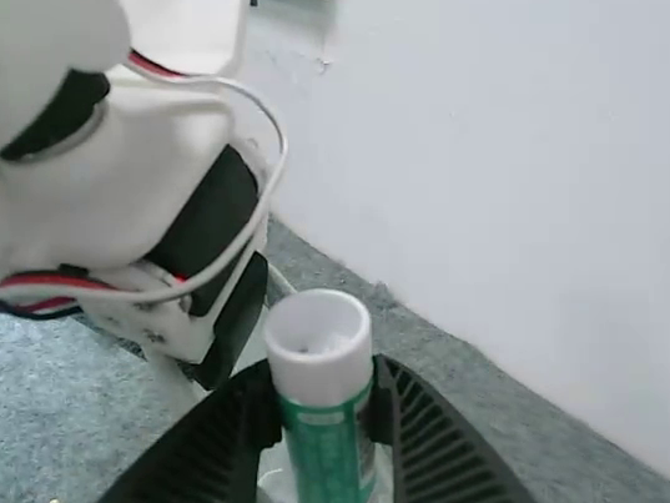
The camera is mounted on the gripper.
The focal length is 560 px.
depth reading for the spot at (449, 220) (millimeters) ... 460
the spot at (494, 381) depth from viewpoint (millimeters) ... 428
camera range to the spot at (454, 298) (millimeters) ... 472
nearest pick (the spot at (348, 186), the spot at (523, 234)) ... spot at (523, 234)
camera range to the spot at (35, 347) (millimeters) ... 381
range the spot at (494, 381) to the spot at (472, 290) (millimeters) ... 76
